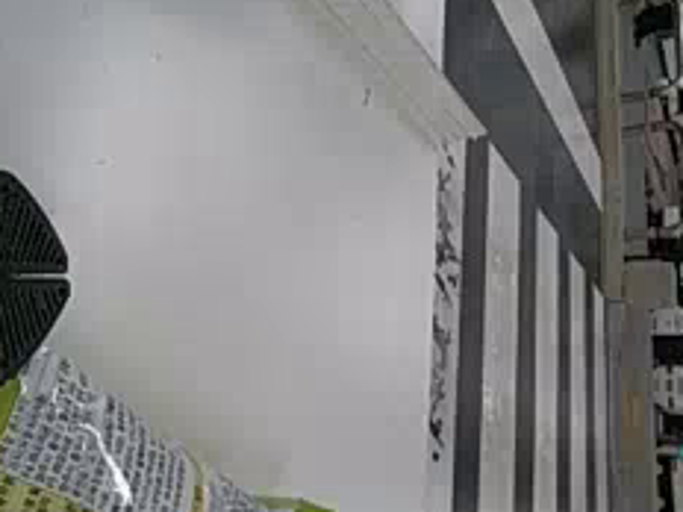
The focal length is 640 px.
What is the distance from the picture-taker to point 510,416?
3.35 meters

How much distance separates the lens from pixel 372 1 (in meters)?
0.41

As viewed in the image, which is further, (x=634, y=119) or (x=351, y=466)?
(x=634, y=119)

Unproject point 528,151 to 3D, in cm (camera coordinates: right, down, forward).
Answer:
(111.7, -63.4, 405.5)

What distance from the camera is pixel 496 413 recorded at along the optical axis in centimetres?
316.9

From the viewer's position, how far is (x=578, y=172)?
540.6 centimetres

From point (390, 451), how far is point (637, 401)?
6.98 meters

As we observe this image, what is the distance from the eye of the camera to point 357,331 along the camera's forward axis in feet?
1.44

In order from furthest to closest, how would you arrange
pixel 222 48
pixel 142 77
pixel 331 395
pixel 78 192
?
pixel 331 395 > pixel 222 48 > pixel 142 77 > pixel 78 192

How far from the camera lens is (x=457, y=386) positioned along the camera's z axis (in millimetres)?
2745

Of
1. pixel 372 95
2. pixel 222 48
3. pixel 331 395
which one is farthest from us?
pixel 372 95

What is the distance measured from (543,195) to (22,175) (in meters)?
4.36

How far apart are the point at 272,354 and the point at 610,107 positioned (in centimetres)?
702.1

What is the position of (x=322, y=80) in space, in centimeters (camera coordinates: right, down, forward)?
(-1.4, -11.5, 42.5)

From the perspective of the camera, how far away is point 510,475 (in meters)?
3.29

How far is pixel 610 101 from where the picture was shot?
6680 mm

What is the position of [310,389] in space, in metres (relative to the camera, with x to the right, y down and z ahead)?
(-0.019, 0.080, 0.381)

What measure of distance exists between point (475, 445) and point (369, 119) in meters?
2.64

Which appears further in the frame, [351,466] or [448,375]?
[448,375]

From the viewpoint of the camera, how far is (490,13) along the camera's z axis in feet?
11.64

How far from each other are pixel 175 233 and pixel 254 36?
0.14 m

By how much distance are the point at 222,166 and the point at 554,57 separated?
5066 mm

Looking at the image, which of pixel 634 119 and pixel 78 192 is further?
pixel 634 119
